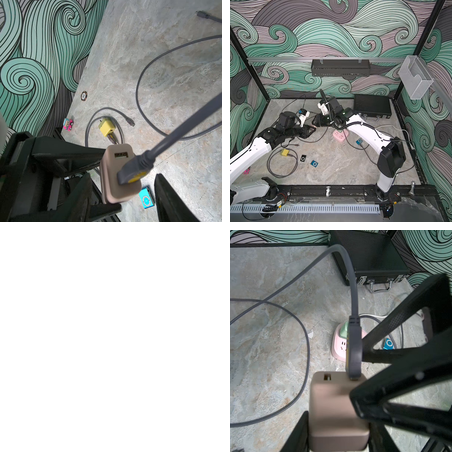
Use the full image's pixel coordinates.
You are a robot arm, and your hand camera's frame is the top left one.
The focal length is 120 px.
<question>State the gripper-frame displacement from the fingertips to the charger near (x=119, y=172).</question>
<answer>0.2 cm left, 0.4 cm up and 0.4 cm forward</answer>
